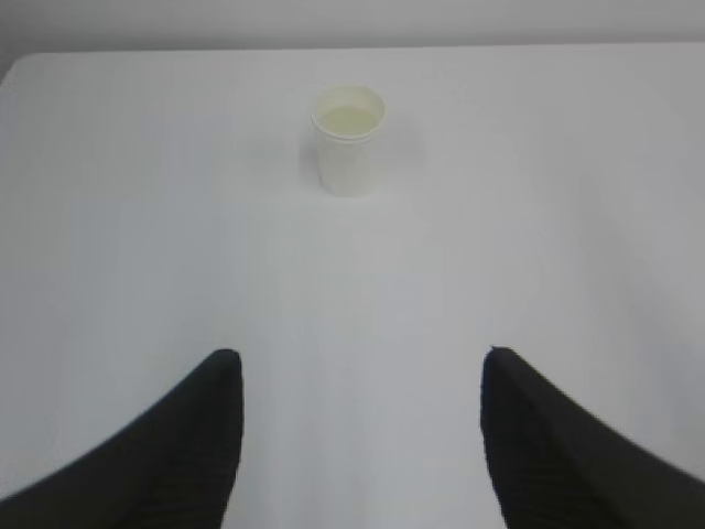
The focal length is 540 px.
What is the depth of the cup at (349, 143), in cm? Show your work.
Real size ≈ 10.1 cm
Edges: (349, 86), (349, 196)
Size in the image = 196 − 86 = 110 px
Distance from the camera = focal length × real size ÷ size in the image = 540 × 10.1 ÷ 110 = 49.6 cm
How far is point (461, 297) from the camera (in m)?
0.45
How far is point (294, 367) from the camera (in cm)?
40.8
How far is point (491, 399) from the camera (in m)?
0.11
